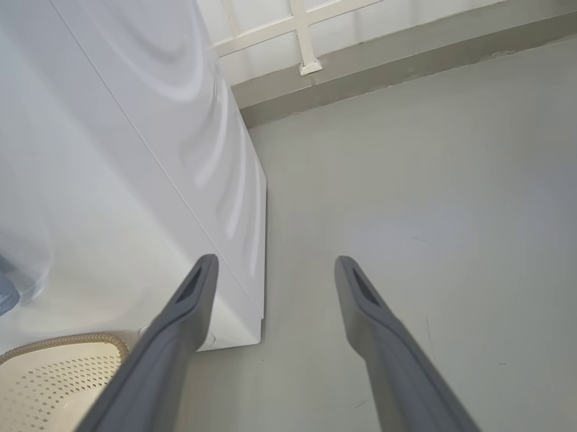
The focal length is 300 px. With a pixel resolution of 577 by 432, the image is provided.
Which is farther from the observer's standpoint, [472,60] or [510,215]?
[472,60]

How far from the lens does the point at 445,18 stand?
0.89 metres

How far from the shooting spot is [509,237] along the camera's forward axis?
1.406ft

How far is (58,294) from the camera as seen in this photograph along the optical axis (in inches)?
12.26

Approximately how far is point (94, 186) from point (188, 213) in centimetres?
9.2

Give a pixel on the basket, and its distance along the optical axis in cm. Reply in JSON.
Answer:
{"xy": [50, 341], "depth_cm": 39.6}

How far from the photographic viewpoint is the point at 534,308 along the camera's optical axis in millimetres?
357

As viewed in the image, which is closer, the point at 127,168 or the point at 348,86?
the point at 127,168

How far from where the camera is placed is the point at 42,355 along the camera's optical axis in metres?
0.41

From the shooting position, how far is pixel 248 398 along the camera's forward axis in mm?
383

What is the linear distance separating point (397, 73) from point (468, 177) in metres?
0.43

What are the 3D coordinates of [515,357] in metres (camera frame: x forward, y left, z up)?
(0.330, -0.247, -0.154)

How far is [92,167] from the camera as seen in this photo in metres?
0.19

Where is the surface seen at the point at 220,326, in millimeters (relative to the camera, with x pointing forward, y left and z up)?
(372, 86, -141)

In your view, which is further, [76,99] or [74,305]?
[74,305]

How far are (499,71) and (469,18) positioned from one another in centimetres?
25.2

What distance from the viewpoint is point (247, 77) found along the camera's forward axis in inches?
37.39

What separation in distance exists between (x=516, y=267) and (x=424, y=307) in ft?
0.42
